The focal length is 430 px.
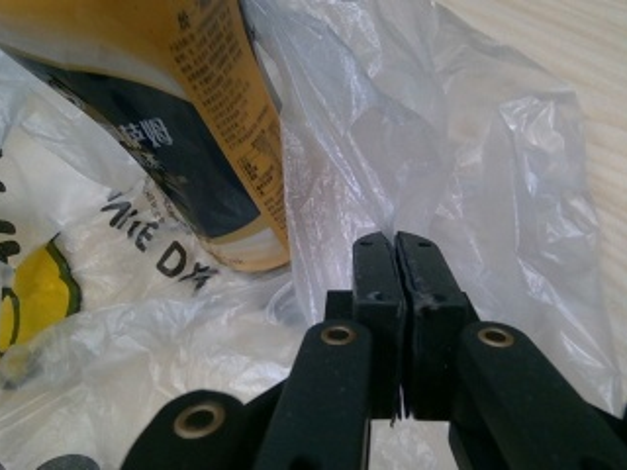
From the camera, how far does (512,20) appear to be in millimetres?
223

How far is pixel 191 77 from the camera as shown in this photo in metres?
0.11

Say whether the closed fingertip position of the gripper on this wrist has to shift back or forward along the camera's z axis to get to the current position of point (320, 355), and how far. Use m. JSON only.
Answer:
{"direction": "back", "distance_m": 0.046}

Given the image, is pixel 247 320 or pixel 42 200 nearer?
pixel 247 320

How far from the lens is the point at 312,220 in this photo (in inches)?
5.41

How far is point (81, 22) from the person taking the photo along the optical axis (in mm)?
88

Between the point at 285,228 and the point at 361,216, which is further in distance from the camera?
the point at 285,228

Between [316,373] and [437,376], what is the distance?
0.03m

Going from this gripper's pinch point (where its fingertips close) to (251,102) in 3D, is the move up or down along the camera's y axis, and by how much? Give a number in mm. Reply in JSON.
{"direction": "up", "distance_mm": 46}

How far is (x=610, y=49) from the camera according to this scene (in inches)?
7.73

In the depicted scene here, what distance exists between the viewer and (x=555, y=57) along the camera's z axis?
0.664 feet

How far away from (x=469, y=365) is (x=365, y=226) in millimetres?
72

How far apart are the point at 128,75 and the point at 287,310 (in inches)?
3.90

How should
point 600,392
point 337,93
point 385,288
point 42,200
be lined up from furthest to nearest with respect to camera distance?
point 42,200 > point 337,93 > point 600,392 > point 385,288

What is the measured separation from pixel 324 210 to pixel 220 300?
0.07 metres

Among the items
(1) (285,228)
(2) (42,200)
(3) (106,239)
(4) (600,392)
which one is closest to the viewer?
(4) (600,392)

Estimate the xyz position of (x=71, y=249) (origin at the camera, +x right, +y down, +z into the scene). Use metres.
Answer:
(-0.117, 0.007, 0.216)

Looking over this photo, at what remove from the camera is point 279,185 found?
147 millimetres

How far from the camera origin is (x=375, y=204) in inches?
5.16

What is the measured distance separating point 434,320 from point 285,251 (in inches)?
4.16

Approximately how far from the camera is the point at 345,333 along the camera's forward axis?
71mm

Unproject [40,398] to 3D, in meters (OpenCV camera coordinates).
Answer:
(-0.103, 0.062, 0.169)

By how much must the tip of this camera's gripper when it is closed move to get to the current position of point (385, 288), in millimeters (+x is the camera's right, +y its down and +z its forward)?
(-5, 4, -32)

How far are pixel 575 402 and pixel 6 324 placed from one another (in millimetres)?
223

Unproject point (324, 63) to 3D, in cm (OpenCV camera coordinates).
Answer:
(0.4, -5.5, 13.7)

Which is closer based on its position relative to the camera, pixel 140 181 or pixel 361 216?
pixel 361 216

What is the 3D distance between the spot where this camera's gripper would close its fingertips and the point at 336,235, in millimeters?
27
